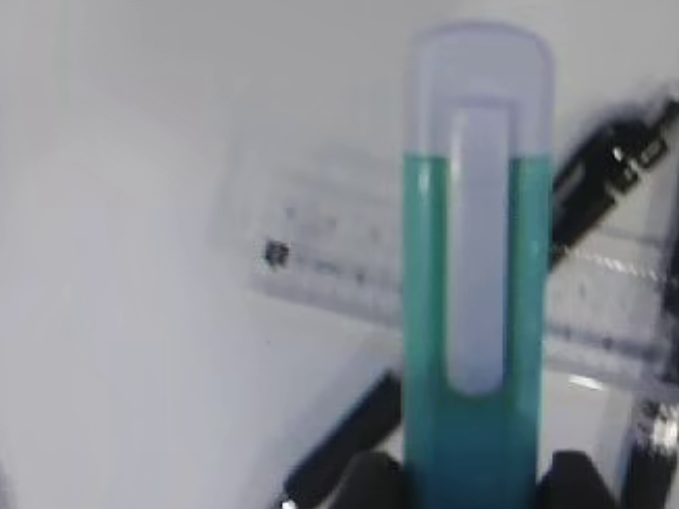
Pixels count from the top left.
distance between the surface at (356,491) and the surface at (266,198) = 14.7cm
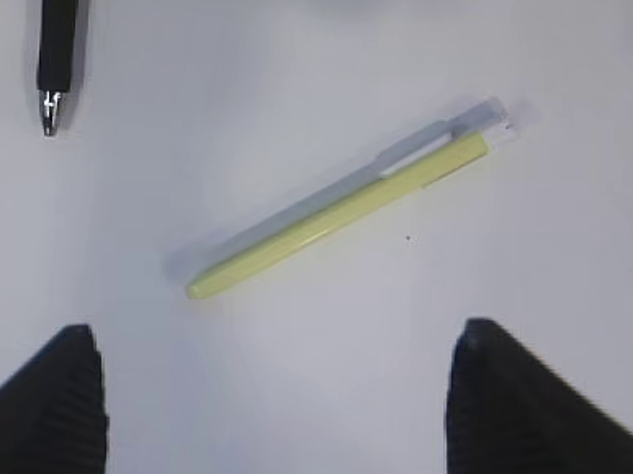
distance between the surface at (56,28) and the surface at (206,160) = 6.8cm
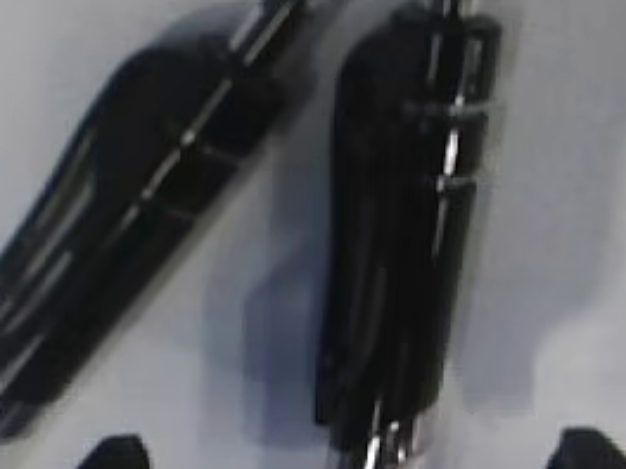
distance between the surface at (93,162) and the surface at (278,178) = 2.1cm
